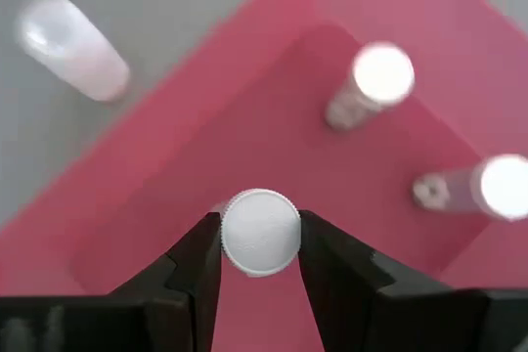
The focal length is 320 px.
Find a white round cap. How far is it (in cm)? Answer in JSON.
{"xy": [383, 71], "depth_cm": 13.0}
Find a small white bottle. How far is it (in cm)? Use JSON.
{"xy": [62, 39], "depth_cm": 14.4}
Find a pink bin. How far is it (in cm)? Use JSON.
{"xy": [227, 133], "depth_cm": 19.4}
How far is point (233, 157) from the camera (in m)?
0.192
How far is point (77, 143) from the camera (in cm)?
20.1
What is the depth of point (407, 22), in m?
0.195
